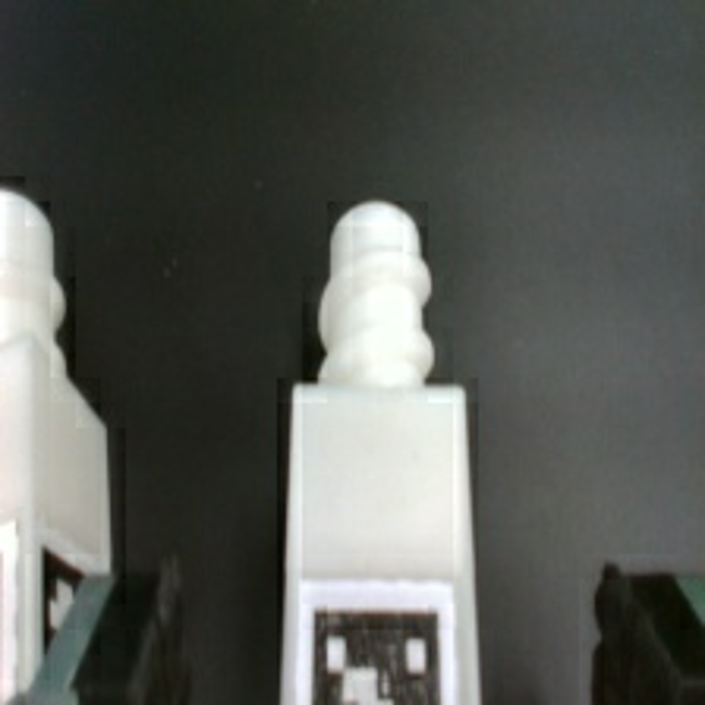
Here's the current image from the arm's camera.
Next: point (x=360, y=668) or point (x=561, y=42), which is closer to the camera? Answer in JSON.
Answer:
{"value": "point (x=360, y=668)"}
How far is point (x=95, y=278) from me, looking through this camera in inches? Answer in JSON.
Answer:
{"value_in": 5.0}
Would you say point (x=294, y=631) lies more than 6 in from where the camera is? Answer in JSON.
Answer:
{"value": false}
